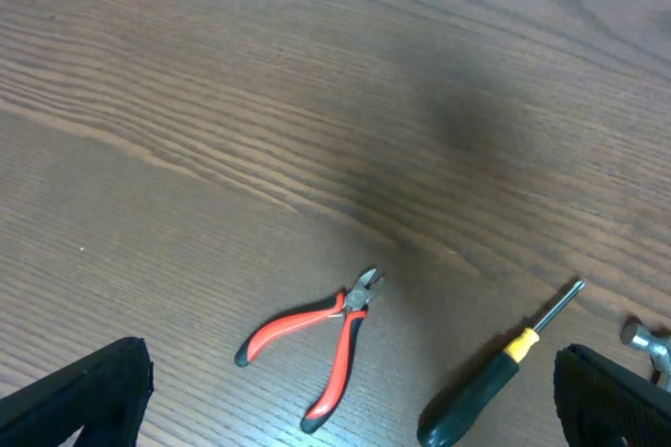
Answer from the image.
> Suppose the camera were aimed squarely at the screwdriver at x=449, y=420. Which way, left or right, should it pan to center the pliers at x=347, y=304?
left
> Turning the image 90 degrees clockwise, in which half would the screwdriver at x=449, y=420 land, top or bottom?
bottom
